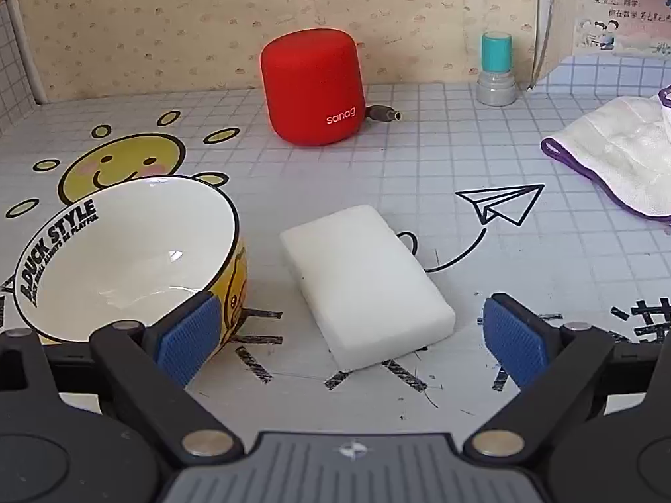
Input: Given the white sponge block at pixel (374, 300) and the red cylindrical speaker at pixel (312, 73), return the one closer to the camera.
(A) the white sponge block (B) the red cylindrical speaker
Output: A
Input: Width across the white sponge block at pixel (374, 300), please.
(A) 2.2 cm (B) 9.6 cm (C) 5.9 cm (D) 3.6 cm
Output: C
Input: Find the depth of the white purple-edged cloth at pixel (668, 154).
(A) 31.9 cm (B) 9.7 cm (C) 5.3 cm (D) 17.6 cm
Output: A
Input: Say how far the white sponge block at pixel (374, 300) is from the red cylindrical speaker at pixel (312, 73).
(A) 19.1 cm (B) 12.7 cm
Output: A
